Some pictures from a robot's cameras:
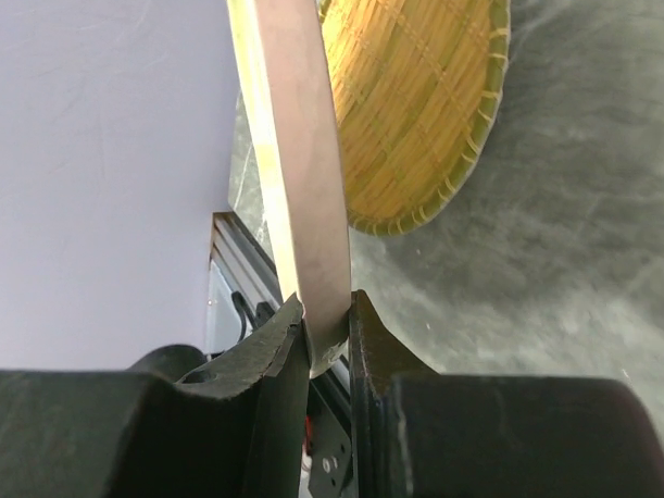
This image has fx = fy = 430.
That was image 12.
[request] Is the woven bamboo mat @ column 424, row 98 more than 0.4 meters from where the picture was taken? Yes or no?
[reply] No.
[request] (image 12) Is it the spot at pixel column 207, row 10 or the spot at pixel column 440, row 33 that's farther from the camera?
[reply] The spot at pixel column 207, row 10.
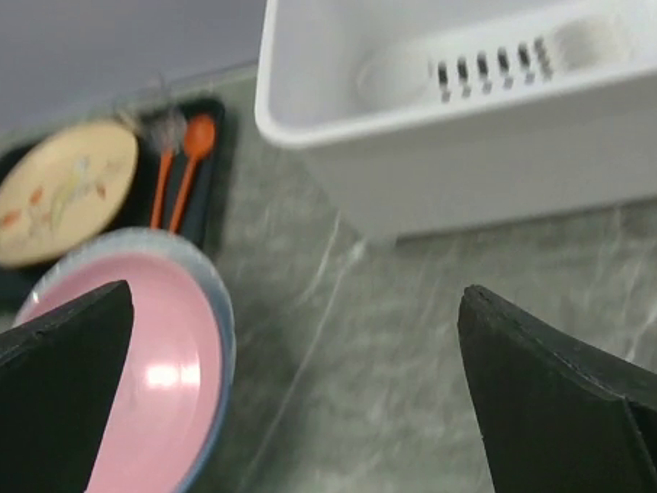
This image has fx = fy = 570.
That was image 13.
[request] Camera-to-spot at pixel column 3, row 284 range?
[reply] 0.613 meters.
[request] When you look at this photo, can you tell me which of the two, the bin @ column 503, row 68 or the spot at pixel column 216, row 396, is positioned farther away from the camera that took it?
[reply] The bin @ column 503, row 68.
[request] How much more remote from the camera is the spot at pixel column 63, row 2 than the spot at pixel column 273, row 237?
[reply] 0.102 meters.
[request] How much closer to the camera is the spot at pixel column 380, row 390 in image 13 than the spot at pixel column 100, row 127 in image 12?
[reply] 0.066 meters.
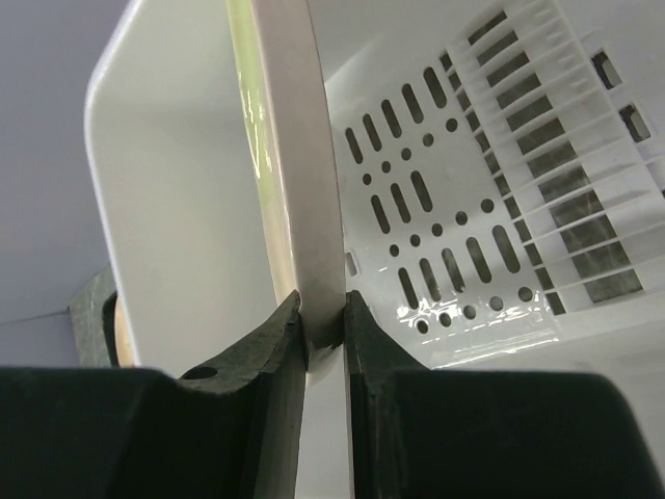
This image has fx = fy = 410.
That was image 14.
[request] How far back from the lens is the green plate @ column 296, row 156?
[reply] 0.105 meters.
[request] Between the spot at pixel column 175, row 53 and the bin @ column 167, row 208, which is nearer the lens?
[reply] The spot at pixel column 175, row 53.
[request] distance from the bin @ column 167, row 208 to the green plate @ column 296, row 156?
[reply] 0.214 meters.
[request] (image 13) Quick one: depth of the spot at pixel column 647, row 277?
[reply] 0.399 meters.
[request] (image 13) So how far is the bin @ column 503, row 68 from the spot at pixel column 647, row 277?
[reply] 0.226 meters.
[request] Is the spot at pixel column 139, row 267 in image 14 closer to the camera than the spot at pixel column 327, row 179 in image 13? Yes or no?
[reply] Yes.
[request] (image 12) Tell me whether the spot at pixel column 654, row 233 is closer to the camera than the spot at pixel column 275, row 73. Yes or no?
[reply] No.
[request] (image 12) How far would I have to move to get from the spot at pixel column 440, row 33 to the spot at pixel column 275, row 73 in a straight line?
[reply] 0.154 meters.
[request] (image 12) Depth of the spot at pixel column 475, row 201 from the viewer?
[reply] 0.214 meters.
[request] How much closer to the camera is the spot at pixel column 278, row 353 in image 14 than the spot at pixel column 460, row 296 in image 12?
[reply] 0.142 meters.
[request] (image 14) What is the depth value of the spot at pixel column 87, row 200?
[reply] 0.500 meters.
